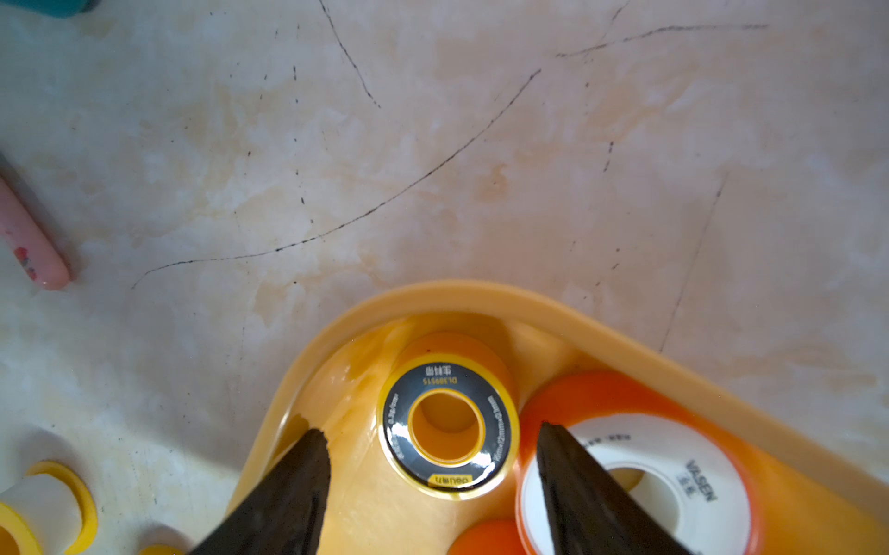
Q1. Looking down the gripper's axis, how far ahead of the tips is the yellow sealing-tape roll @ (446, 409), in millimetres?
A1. The axial distance from the jaws to the yellow sealing-tape roll @ (446, 409) is 25 mm.

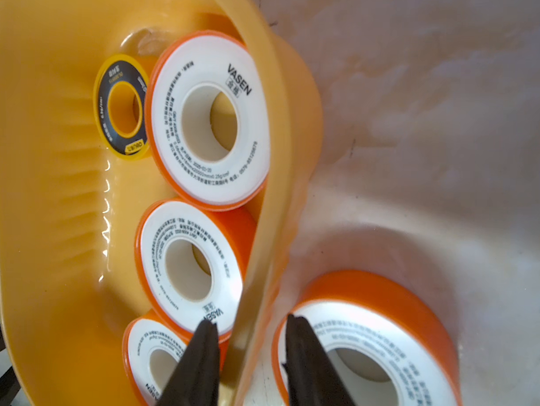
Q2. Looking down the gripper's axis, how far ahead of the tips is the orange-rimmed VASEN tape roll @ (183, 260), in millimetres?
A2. The axial distance from the jaws to the orange-rimmed VASEN tape roll @ (183, 260) is 65 mm.

